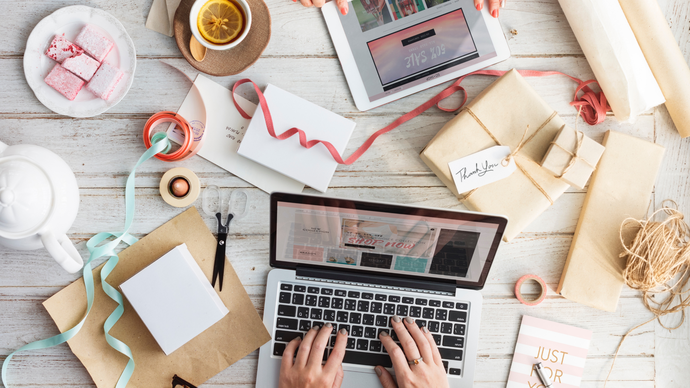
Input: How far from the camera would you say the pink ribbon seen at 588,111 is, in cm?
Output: Estimated at 68.6 centimeters.
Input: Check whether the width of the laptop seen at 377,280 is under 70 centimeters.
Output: Yes.
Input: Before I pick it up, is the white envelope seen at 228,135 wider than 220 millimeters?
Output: No.
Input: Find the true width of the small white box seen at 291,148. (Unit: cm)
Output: Something like 11.1 centimeters.
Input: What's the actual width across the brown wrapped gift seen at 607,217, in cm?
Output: Around 8.5 centimeters, I'd say.
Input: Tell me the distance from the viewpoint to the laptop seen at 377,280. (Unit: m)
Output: Close to 0.648 meters.
